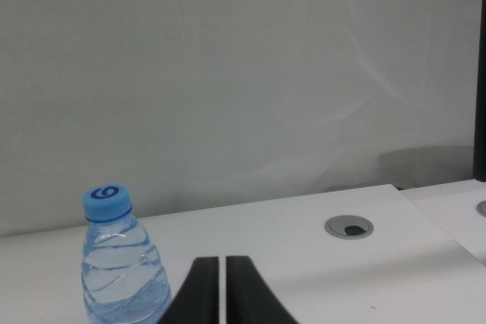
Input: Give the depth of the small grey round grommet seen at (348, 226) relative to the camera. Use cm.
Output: 53.3 cm
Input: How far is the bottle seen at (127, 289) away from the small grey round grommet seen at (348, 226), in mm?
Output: 336 mm
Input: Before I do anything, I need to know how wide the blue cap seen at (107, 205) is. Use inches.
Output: 1.1 in
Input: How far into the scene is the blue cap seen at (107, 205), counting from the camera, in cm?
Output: 27.4 cm
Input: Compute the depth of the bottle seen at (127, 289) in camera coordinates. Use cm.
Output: 28.8 cm
